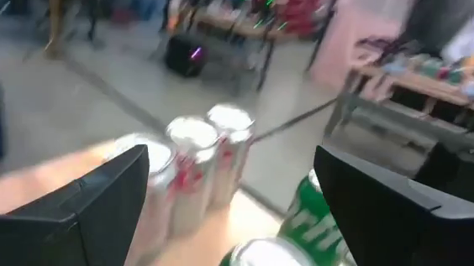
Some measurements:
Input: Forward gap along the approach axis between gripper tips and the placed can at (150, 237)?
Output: 9.3cm.
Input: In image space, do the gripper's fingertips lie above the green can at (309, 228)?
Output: Yes.
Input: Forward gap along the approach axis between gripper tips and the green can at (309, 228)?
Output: 9.6cm.
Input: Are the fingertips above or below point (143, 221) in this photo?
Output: Above.
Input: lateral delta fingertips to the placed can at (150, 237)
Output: Left by 6.7cm.
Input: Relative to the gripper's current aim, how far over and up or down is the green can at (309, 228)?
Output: Right by 7.6cm, then down by 12.8cm.
